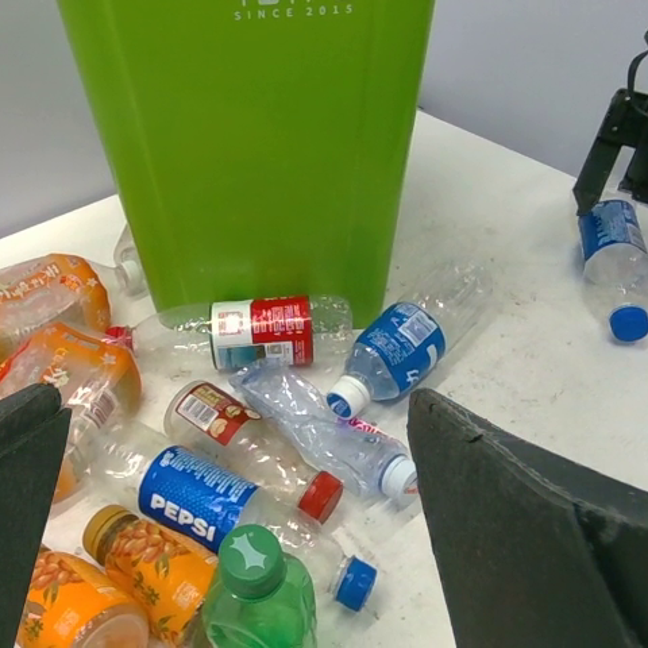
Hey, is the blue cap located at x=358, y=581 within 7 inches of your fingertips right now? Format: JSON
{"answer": false}
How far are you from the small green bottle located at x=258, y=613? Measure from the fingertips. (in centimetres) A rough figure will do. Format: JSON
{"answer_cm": 17}
